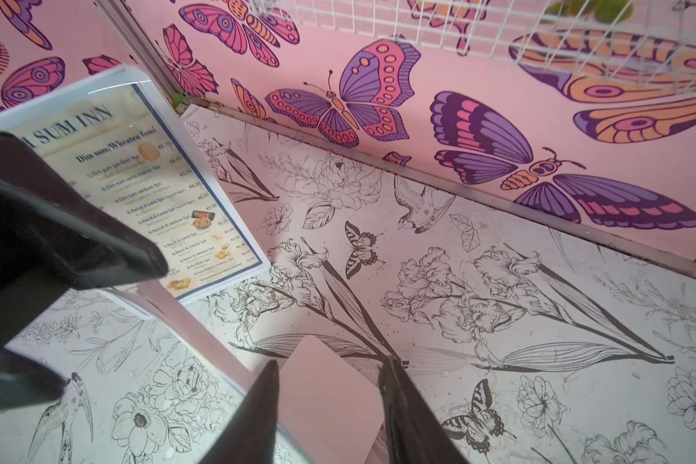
> Where does the menu at <109, 145> sit relative to the end effector, in its frame, along all three axes? (Unit: centimetres) Format: JSON Count right and down and forward as positive.
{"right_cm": -22.8, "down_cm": -3.9, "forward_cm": 20.8}
